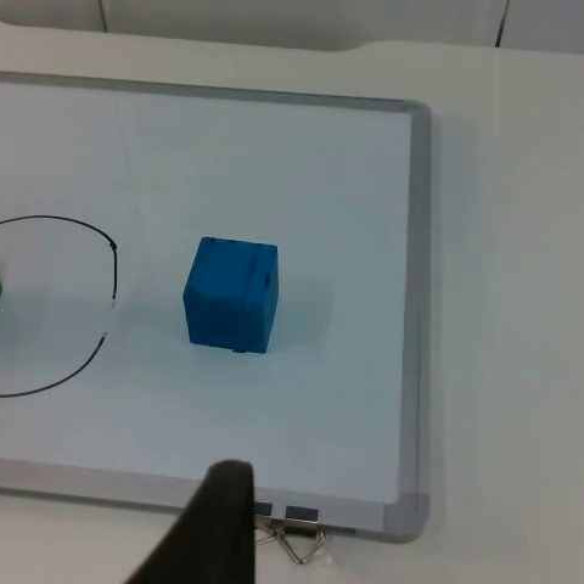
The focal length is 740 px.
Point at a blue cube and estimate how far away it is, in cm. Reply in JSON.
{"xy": [231, 291], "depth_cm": 43.2}
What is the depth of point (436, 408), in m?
0.446
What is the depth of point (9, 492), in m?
0.413
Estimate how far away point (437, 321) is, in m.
0.489
